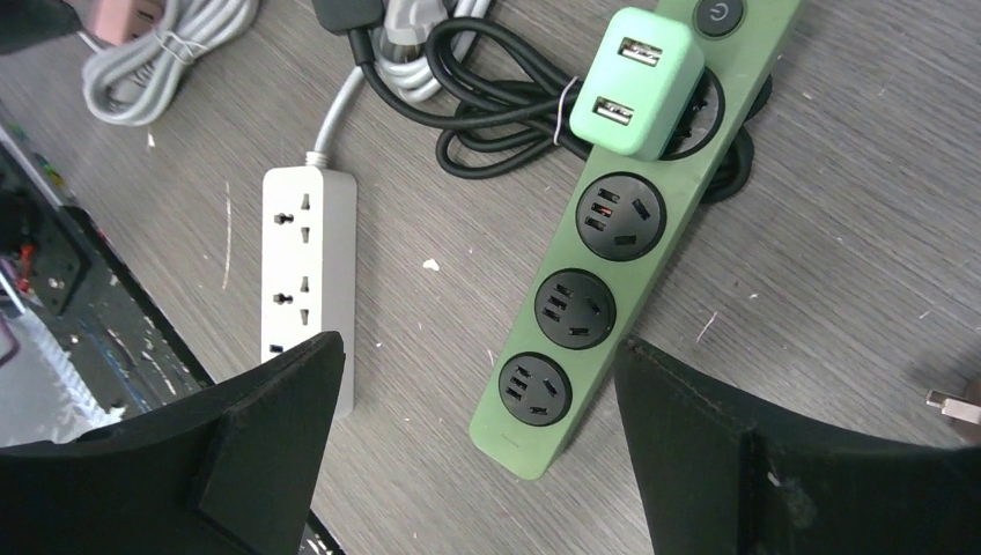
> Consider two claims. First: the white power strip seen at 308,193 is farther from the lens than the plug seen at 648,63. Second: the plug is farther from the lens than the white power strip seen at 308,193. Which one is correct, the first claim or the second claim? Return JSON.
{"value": "the first claim"}
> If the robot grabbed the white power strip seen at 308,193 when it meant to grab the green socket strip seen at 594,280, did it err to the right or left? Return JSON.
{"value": "left"}
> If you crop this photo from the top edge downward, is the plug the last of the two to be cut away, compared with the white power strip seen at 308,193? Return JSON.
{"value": "no"}
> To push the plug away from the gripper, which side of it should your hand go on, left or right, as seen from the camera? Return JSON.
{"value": "left"}
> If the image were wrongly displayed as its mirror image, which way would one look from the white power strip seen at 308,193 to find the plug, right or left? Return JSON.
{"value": "left"}
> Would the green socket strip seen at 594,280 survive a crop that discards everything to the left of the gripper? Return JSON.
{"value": "yes"}
